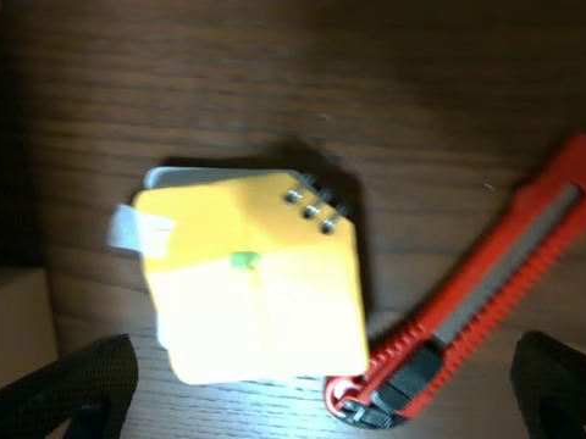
Operator: Can you see if the red box cutter is left of the fingertips?
Robot: no
Operator: remaining gripper advance to the red box cutter (centimetres)?
Robot: 4.5 centimetres
